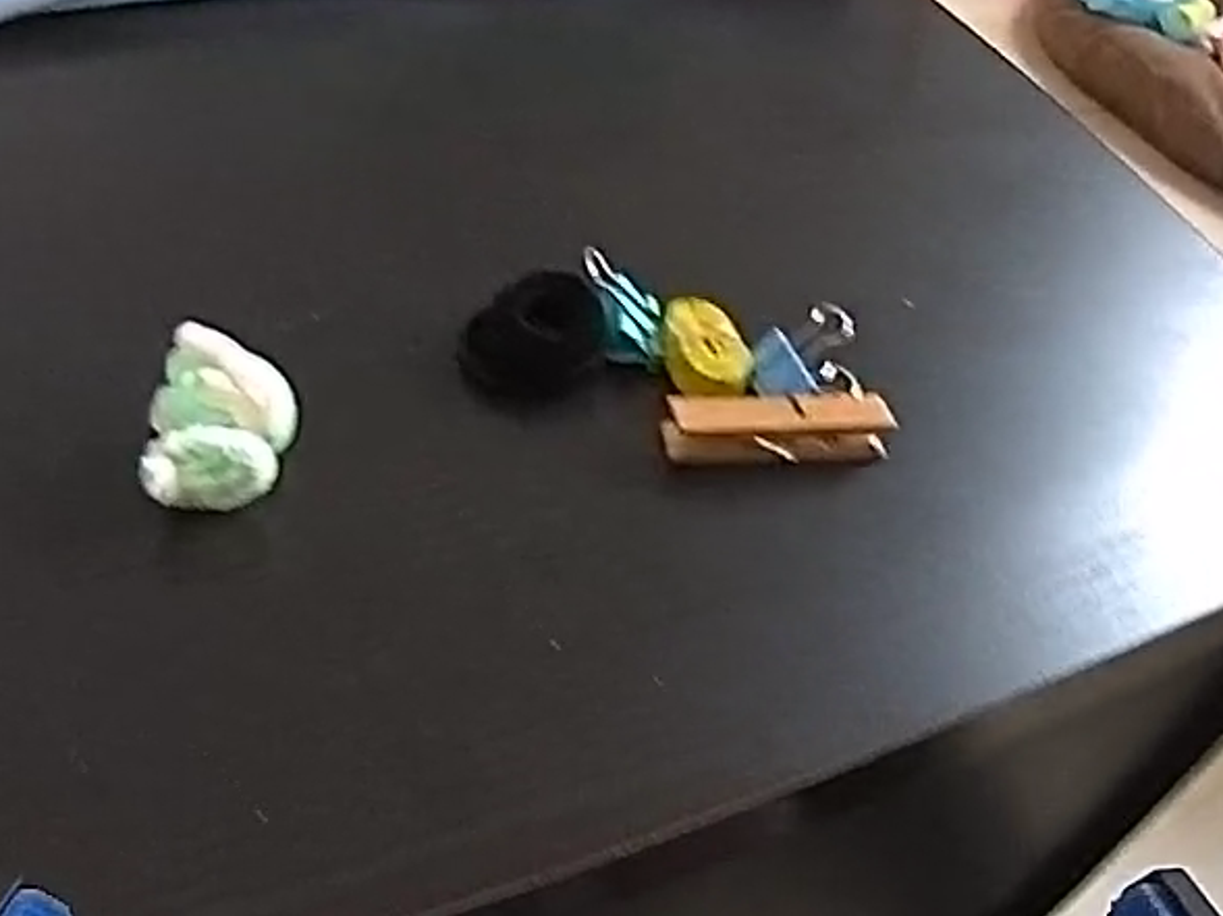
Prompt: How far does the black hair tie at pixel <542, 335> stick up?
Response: 18 millimeters

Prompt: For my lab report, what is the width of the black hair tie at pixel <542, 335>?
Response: 39 millimeters

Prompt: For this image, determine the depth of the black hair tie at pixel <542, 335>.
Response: 331 millimeters

